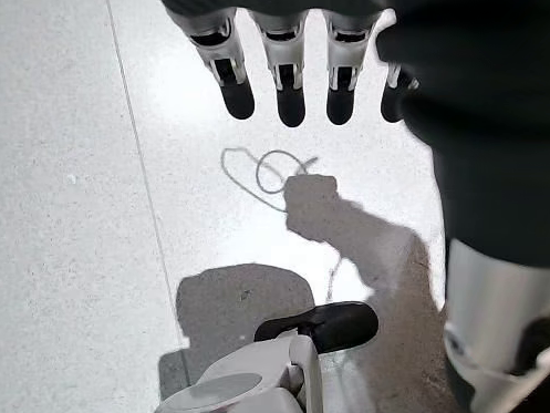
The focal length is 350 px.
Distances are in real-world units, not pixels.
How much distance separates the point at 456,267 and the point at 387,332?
1.661 feet

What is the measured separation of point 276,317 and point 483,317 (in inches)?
19.20

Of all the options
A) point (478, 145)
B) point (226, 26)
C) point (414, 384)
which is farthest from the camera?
point (414, 384)

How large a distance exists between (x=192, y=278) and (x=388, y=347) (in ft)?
1.085

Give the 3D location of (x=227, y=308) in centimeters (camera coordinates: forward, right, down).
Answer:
(55.2, -7.5, 16.2)

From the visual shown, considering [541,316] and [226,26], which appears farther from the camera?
[226,26]

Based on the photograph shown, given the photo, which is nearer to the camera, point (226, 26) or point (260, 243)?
point (226, 26)

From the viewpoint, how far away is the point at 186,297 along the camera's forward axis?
55.6cm

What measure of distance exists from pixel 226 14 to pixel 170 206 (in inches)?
19.21

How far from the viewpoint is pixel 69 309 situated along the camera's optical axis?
0.562 meters

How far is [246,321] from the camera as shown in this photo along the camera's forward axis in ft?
1.798

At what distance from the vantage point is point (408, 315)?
53.9 cm

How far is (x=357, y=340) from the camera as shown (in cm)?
51.4

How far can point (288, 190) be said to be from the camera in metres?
0.573

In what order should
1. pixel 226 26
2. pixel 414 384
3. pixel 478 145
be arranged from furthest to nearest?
1. pixel 414 384
2. pixel 226 26
3. pixel 478 145

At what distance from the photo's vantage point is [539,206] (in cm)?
6.2

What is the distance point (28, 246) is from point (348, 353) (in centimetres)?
53.5

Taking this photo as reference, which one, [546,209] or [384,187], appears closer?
[546,209]

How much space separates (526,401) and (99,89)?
32.96 inches

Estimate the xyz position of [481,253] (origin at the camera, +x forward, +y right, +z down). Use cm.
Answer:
(7.5, 4.7, 1.0)

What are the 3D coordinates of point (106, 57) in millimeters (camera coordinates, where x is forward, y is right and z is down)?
(618, -285, -255)

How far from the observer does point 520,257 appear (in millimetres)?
70

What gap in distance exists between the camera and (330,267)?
0.554 meters
